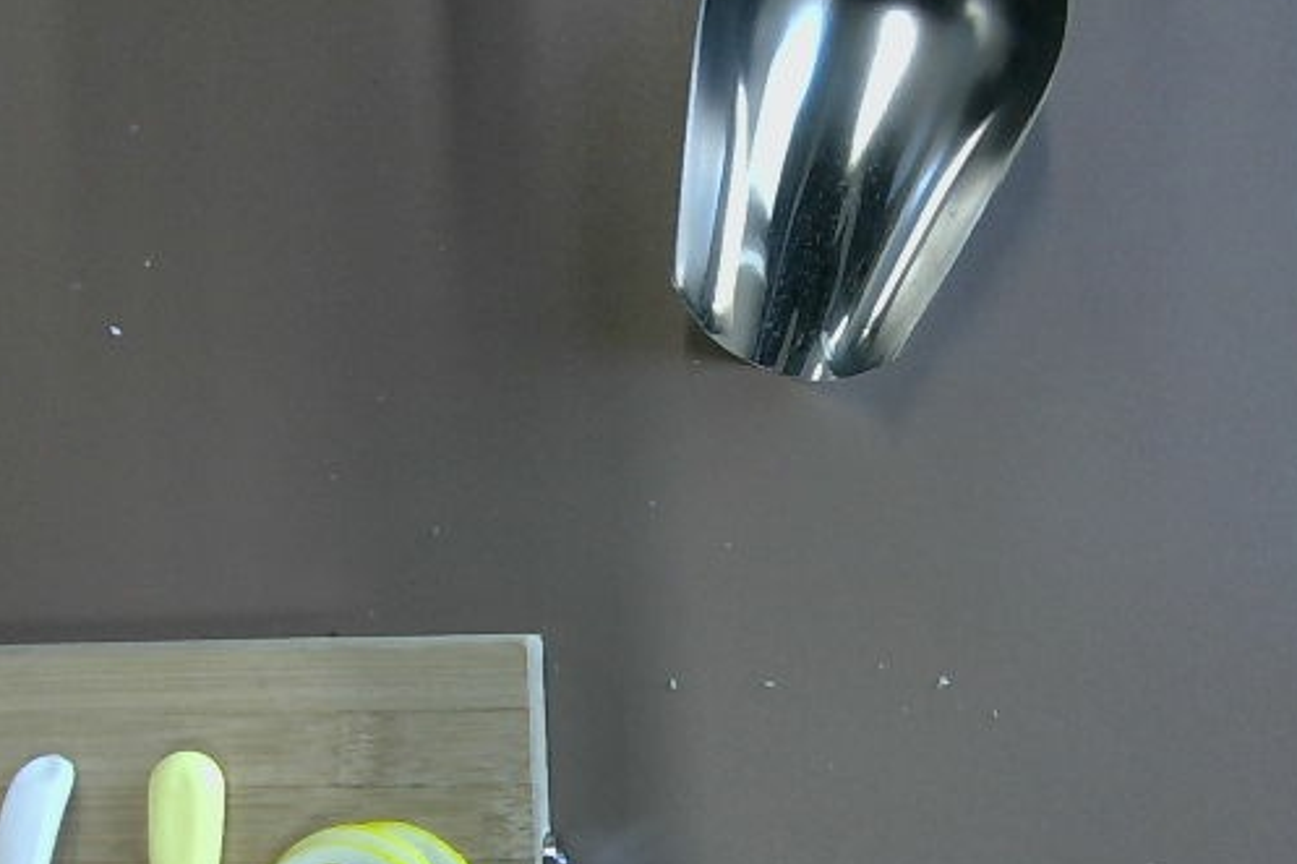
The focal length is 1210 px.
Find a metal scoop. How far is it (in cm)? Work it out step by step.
Location: (883, 11)
Endpoints: (692, 101), (1022, 138)
Apparent span = √((1022 − 692)² + (138 − 101)²) = 332 px
Physical span ≈ 9.0 cm
Distance = focal length × physical span ÷ apparent span = 1210 × 9.0 ÷ 332 = 32.8 cm
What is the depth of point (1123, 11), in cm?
35.3
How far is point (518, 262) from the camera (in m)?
0.368
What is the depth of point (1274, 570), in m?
0.351
